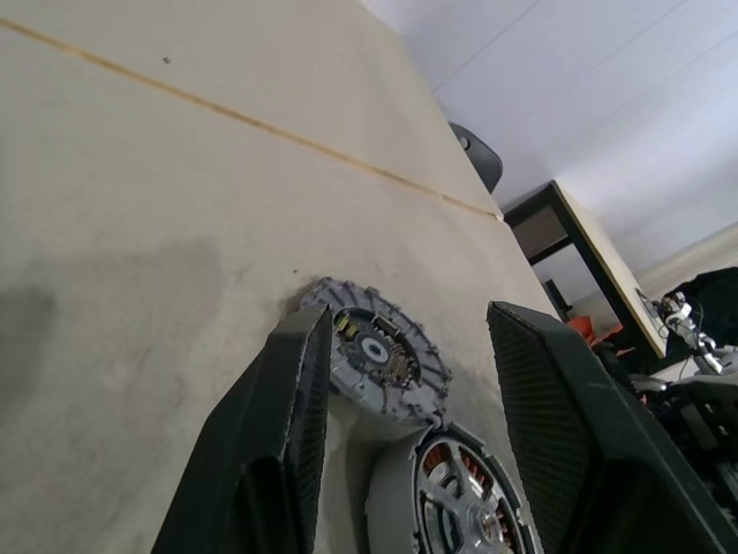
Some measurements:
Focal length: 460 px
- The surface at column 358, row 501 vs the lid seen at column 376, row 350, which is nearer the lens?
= surface at column 358, row 501
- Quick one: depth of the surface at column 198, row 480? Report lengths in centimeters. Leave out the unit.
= 6.0
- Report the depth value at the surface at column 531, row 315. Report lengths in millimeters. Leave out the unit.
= 90
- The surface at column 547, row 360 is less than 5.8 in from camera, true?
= yes
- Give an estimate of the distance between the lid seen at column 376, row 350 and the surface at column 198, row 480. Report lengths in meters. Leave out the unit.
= 0.150
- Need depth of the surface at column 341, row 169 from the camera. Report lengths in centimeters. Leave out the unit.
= 32.0
